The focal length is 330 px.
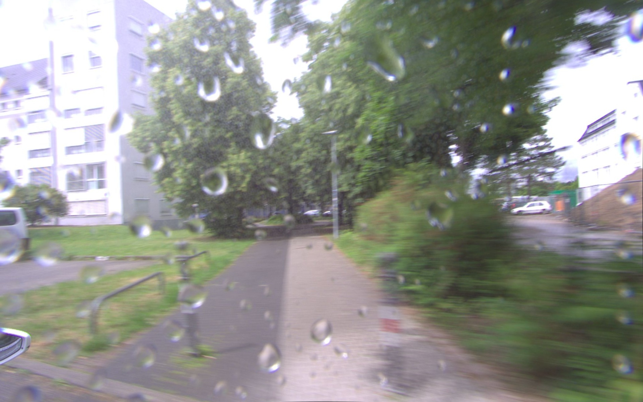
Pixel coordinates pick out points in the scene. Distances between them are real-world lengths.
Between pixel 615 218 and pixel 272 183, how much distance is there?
17197mm

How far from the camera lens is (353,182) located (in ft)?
53.5

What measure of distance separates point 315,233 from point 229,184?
5.72m

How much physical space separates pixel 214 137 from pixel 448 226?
1396 centimetres

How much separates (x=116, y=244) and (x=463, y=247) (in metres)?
15.1

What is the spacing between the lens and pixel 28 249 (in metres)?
12.8

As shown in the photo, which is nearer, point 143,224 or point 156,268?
point 156,268

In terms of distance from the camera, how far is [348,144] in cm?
1489

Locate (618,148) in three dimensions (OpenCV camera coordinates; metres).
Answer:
(61.87, -11.68, 68.61)

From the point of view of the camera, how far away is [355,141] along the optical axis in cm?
1456

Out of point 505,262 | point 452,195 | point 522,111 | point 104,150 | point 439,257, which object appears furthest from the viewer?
point 104,150

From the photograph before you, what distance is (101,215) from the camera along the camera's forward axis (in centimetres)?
2809

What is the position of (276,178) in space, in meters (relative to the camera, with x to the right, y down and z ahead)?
(-2.36, -1.45, 17.12)

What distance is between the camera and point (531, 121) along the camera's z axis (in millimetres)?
2713

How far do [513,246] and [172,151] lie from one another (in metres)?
14.6

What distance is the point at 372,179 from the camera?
11875 mm

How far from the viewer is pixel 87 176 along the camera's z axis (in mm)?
28517

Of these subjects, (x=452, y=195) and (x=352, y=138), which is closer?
(x=452, y=195)

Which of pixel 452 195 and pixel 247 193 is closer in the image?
pixel 452 195

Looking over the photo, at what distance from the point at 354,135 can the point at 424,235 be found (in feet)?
35.3

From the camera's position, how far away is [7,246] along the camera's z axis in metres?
12.2

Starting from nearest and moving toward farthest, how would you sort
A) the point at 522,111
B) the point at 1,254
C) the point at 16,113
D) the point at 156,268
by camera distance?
the point at 522,111, the point at 156,268, the point at 1,254, the point at 16,113

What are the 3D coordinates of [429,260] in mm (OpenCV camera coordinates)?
(1530, 723, 4674)
